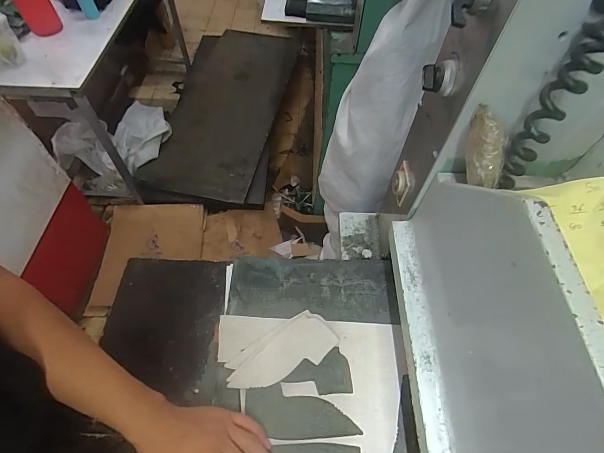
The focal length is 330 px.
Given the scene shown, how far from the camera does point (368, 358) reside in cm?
46.1

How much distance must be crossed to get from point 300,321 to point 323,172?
746 mm

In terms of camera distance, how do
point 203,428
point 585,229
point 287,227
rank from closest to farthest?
point 585,229
point 203,428
point 287,227

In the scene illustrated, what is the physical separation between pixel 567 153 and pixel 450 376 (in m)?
0.318

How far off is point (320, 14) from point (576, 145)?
94.0 cm

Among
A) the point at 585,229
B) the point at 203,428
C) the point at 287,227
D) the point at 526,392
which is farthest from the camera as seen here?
the point at 287,227

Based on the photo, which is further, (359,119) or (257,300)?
(359,119)

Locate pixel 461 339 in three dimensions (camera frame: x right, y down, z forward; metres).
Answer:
(0.227, 0.161, 0.475)

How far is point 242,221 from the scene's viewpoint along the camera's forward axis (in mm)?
1849

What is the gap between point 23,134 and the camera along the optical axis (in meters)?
1.182

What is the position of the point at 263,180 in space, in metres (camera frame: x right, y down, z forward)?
(-0.240, -0.285, 2.086)

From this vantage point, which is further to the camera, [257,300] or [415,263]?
[257,300]

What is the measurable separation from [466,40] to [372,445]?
45.3cm

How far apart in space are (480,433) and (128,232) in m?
1.749

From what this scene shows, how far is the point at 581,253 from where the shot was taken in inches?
11.30

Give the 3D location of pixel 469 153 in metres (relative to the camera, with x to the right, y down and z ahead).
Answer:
(0.164, -0.071, 0.328)

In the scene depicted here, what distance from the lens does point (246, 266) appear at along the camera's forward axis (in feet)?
1.749

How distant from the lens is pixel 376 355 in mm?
461

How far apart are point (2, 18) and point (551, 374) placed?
1944 millimetres

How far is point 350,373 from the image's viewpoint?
0.450 meters

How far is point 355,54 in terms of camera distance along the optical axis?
0.978 m

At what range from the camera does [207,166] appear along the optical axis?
1.939 meters

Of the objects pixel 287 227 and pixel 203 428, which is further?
pixel 287 227
